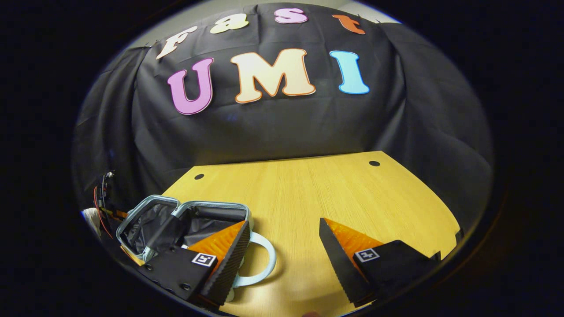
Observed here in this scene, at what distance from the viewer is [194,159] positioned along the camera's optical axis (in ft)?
2.12

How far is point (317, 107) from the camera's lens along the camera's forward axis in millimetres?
593

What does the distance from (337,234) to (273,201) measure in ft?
1.10

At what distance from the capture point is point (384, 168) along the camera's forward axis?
534mm

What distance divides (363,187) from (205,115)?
0.75m

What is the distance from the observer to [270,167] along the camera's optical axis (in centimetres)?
65.1

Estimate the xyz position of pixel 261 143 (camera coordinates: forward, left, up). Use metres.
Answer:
(0.651, 0.100, 0.098)

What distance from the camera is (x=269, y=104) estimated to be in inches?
22.53

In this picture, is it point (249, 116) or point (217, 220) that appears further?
point (249, 116)

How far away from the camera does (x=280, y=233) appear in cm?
31.4

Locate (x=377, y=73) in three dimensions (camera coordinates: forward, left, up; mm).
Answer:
(506, -541, 570)

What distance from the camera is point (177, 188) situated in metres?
0.54

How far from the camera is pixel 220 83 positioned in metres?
0.50

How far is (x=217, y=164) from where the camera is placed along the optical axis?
728mm

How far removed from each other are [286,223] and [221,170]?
47.6 centimetres

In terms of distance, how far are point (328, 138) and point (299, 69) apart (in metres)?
0.41

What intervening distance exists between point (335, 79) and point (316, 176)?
0.53m

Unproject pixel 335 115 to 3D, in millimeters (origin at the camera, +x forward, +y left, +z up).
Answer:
(616, -256, 256)

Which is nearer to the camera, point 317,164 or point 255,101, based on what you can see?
point 255,101

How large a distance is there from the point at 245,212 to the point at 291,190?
0.20m
